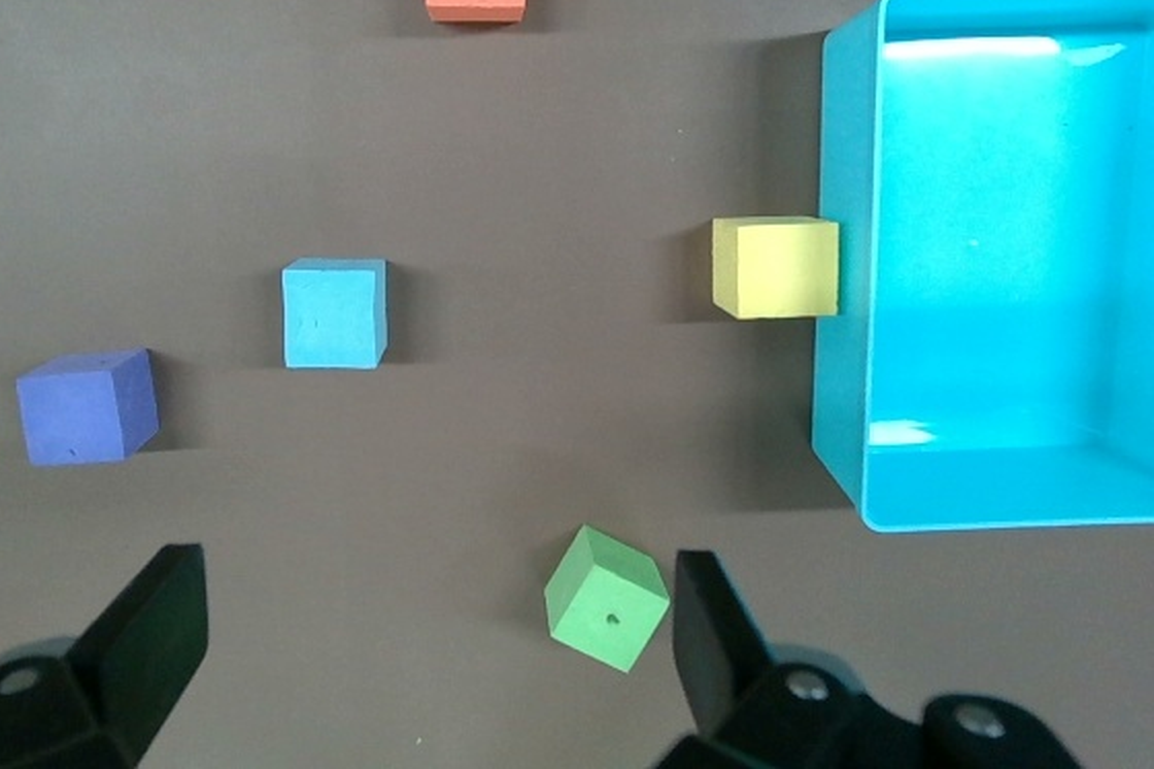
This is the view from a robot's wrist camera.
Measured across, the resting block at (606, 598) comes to 0.079 m.
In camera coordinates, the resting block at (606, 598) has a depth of 0.530 m.
